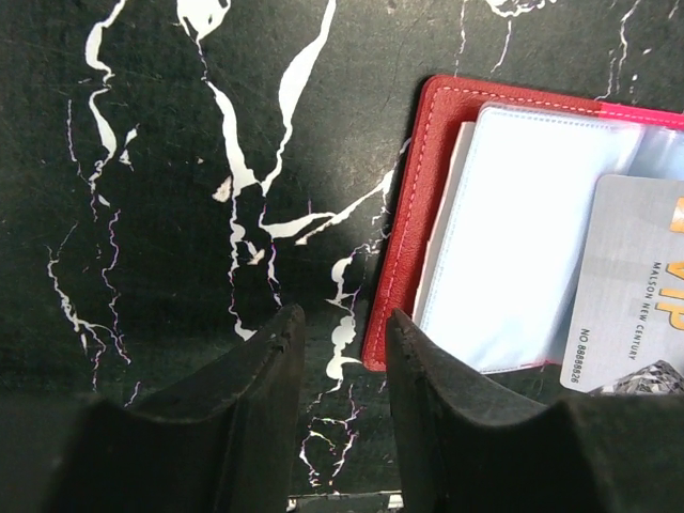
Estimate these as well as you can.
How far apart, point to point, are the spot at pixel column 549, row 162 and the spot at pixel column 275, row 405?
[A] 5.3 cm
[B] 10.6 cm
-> B
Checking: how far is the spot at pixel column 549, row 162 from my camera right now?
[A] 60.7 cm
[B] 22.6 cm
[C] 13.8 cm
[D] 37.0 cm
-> C
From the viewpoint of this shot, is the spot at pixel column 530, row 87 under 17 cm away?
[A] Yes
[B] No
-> A
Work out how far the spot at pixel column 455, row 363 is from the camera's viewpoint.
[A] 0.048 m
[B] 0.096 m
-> B
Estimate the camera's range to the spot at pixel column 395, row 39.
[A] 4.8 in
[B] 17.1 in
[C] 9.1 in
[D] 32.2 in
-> A
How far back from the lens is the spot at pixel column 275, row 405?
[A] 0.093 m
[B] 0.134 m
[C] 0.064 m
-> A
